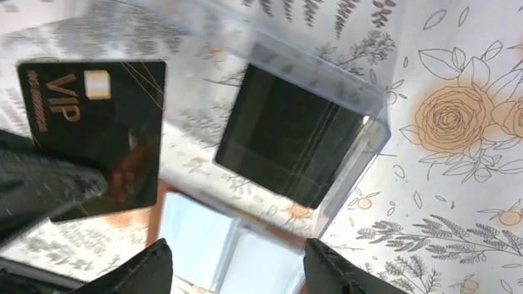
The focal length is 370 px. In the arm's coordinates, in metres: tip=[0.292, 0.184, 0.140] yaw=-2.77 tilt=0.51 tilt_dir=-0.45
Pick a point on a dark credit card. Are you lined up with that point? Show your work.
Dark credit card: pixel (94, 100)
Spot straight below the gripper: (299, 152)
Gap right in the image: about -0.061 m
Gap up in the image: about 0.054 m
Image right, in the arm's axes = (cos(yaw), sin(yaw)) = (cos(-2.77), sin(-2.77)) = (-0.932, -0.363)
Image up, in the arm's axes = (-sin(yaw), cos(yaw)) = (0.363, -0.932)
Move = gap right * image right + gap up * image up = -0.061 * (-0.932, -0.363) + 0.054 * (0.363, -0.932) = (0.076, -0.028) m
Goal = tip + move = (0.292, 0.184) + (0.076, -0.028) = (0.368, 0.156) m
Length of the move = sqrt(0.076^2 + (-0.028)^2) = 0.081 m
Lined up (within 0.02 m)? 0.081 >= 0.02, so no
